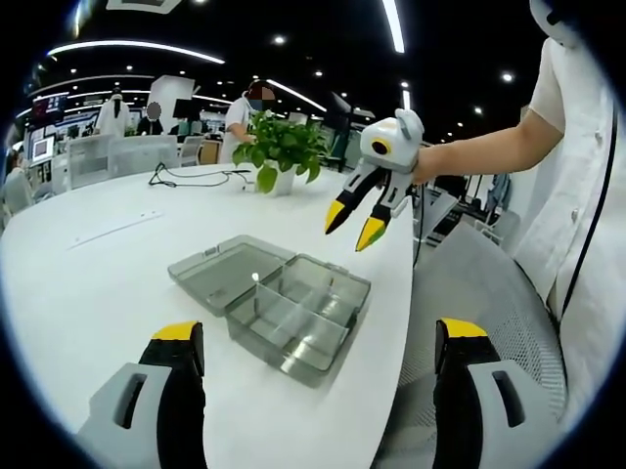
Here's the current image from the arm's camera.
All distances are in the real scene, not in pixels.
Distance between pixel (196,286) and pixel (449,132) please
594.8 centimetres

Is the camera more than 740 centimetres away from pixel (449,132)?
no

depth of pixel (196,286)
21.6 centimetres

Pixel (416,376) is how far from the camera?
18.6 centimetres

